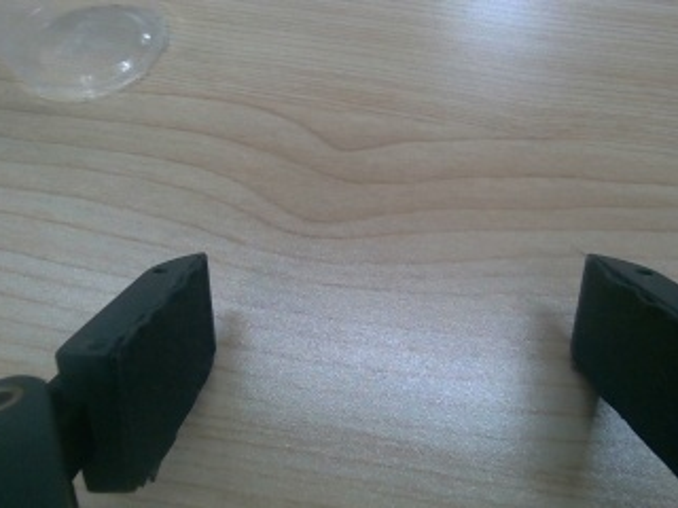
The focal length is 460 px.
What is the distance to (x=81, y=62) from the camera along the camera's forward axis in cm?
15.0

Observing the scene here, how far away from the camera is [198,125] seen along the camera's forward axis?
136mm

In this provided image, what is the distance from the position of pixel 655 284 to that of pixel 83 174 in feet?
0.45

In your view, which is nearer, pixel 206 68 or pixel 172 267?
pixel 172 267

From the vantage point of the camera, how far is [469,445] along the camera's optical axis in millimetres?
93

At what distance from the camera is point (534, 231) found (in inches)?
4.57

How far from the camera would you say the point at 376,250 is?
0.12 meters

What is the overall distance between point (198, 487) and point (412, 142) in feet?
0.33

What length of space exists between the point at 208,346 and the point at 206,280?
0.055 feet

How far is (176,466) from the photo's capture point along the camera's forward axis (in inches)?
3.65

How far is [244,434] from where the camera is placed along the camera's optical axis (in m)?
0.10

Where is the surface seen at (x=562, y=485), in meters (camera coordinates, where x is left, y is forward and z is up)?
(-0.044, 0.089, -0.046)

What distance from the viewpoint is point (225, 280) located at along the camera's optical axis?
112 millimetres

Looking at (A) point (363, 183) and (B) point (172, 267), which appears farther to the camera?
(A) point (363, 183)

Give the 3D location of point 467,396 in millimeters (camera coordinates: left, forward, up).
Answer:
(-27, 97, -30)

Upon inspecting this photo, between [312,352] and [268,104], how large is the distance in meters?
0.08

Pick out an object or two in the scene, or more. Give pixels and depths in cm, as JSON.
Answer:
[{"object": "cup", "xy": [92, 49], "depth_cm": 15.3}]
